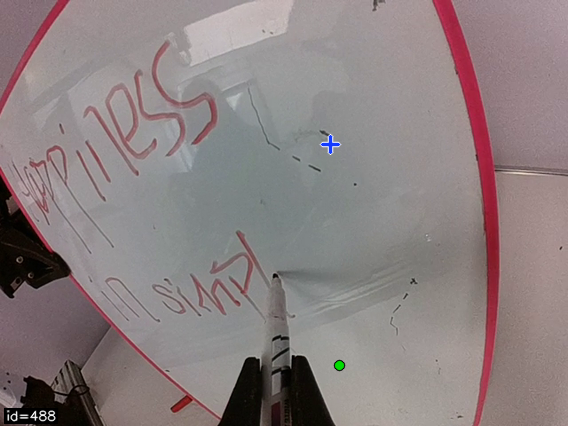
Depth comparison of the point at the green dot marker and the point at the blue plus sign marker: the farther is the point at the green dot marker.
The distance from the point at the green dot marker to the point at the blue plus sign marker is 14.6 centimetres.
